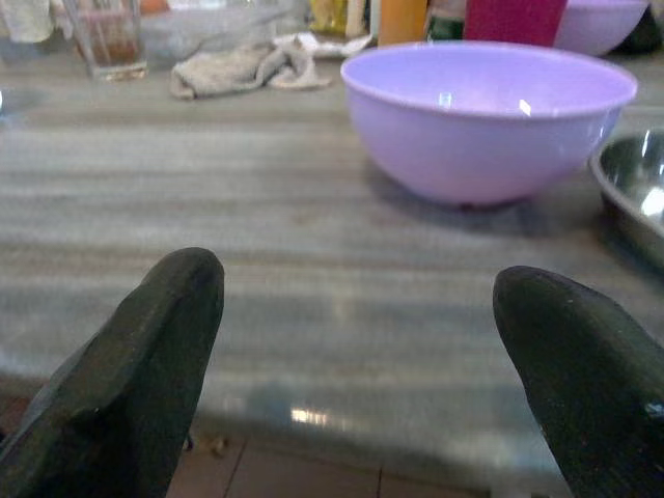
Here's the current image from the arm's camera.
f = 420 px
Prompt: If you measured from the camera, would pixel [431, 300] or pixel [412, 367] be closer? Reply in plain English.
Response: I'd say pixel [412, 367].

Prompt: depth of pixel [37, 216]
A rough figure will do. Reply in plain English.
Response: Approximately 217 millimetres.

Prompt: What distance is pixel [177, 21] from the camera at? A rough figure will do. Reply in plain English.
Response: Maybe 458 millimetres.

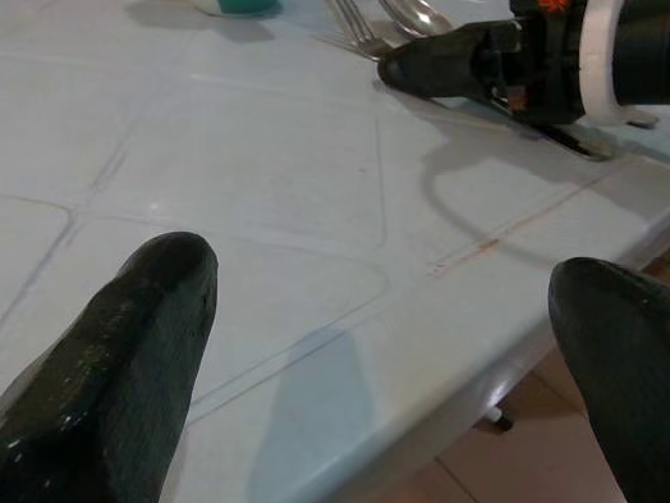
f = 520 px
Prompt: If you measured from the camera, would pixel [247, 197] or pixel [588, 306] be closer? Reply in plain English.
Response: I'd say pixel [588, 306].

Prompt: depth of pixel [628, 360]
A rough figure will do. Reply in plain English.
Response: Approximately 76 millimetres.

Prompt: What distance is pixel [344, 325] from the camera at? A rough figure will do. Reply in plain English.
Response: Maybe 156 millimetres.

